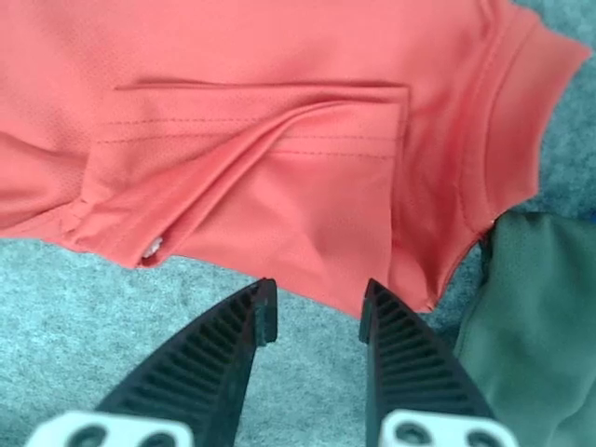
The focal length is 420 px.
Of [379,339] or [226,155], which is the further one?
[226,155]

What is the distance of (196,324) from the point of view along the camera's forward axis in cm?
10.5

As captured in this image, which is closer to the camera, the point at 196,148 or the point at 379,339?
the point at 379,339

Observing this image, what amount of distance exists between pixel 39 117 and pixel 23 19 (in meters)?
0.04

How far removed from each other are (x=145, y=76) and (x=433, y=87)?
0.11 meters

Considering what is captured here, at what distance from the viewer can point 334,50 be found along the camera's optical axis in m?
0.16

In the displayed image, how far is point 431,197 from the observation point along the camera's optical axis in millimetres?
178

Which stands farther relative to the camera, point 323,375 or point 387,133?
point 323,375

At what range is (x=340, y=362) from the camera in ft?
0.69

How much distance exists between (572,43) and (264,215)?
131 millimetres

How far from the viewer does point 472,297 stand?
0.625 ft

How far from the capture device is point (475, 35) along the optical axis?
15.4 centimetres

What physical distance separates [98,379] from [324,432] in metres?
0.12

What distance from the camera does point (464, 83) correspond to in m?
0.16

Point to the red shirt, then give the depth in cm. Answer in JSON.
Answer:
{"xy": [280, 158], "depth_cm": 17.1}

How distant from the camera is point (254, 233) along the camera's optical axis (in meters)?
0.18

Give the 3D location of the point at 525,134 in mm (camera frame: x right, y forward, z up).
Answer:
(90, 165, 33)

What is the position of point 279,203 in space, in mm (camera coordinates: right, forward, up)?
(-6, 172, 7)
